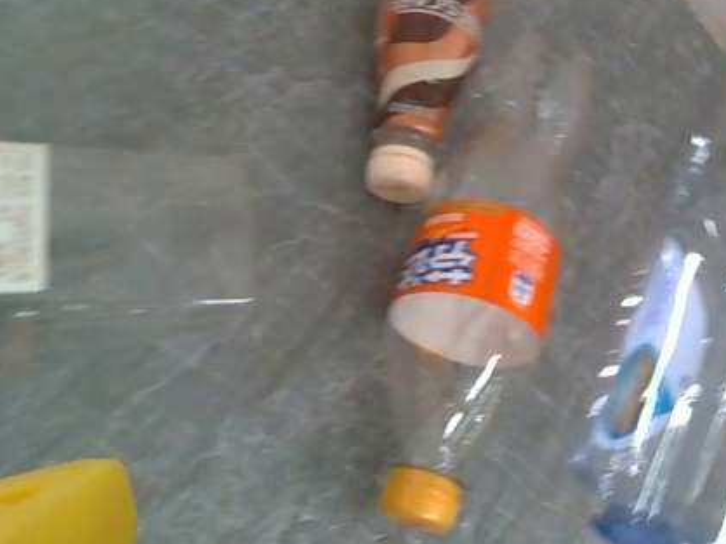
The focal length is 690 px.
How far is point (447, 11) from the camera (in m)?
0.35
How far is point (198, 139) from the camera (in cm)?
32.0
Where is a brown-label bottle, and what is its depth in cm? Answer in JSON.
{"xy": [433, 21], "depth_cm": 35.0}
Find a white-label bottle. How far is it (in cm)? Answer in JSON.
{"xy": [19, 238], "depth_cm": 21.9}
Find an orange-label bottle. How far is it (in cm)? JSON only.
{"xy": [471, 291], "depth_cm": 28.1}
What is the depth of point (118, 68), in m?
0.31
